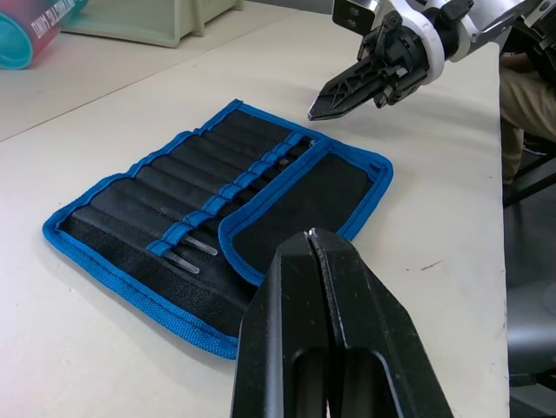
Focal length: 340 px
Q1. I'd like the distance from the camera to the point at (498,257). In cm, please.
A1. 22.0 cm.

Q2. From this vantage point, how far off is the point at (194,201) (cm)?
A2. 22.7 cm.

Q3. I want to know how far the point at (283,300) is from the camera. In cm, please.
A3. 6.4 cm.

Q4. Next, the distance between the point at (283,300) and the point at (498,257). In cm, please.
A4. 21.1 cm.

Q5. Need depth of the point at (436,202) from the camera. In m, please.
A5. 0.255 m.

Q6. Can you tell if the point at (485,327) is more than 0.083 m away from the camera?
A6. Yep.

